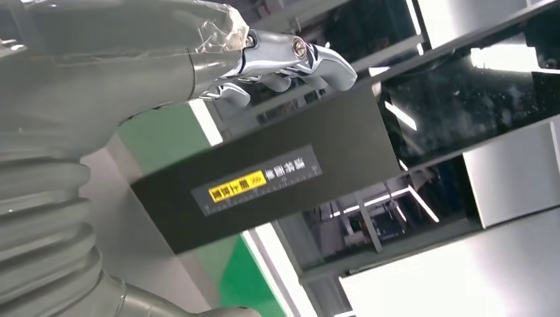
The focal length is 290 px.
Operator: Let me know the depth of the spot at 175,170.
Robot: 1.5 feet.
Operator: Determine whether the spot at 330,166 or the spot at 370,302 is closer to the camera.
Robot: The spot at 330,166.
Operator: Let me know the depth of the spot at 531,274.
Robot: 8.8 feet.
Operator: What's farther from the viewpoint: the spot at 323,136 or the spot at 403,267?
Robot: The spot at 403,267.
